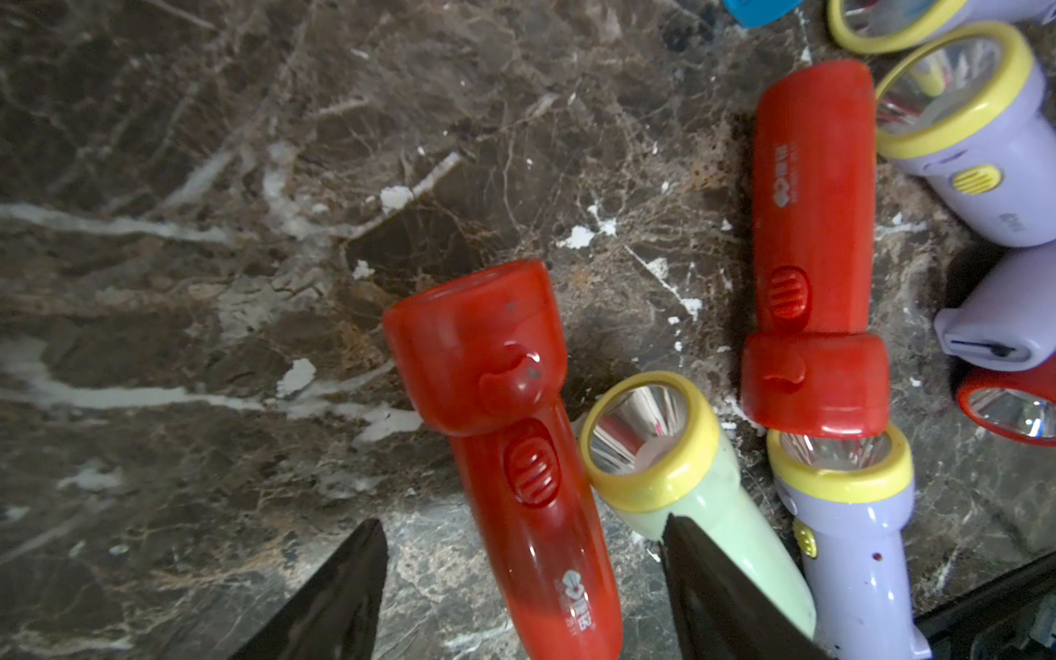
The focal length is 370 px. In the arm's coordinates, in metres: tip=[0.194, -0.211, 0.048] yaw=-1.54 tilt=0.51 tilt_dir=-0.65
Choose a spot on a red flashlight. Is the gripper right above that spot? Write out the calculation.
Red flashlight: at (503, 411)
Where the gripper would land: (520, 533)
Gap right in the image ≈ -0.006 m
Gap up in the image ≈ 0.032 m
Image right, in the arm's axes = (cos(yaw), sin(yaw)) = (cos(-1.54), sin(-1.54)) = (0.031, -1.000)
Image up, in the arm's axes = (-sin(yaw), cos(yaw)) = (1.000, 0.031)
Move = gap right × image right + gap up × image up = -0.006 × (0.031, -1.000) + 0.032 × (1.000, 0.031) = (0.032, 0.007) m
Goal = tip + move = (0.194, -0.211) + (0.032, 0.007) = (0.226, -0.204) m
Length of the move = √(0.032² + 0.007²) = 0.033 m
Lined up (within 0.02 m)? 0.033 ≥ 0.02, so no
